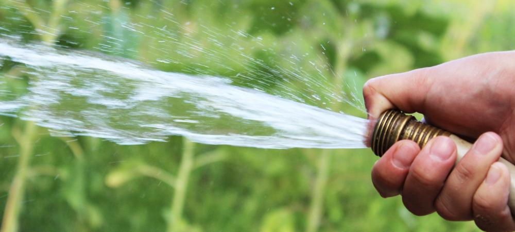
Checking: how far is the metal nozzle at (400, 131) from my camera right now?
Somewhere near 47.6cm.
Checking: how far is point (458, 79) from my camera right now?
Somewhere near 52.1cm.
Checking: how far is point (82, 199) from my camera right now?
Somewhere near 70.3cm.
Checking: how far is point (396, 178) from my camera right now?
Somewhere near 50.7cm.
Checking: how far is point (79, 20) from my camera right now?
Somewhere near 69.4cm.
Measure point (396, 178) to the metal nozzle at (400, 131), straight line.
It's about 4.2cm.
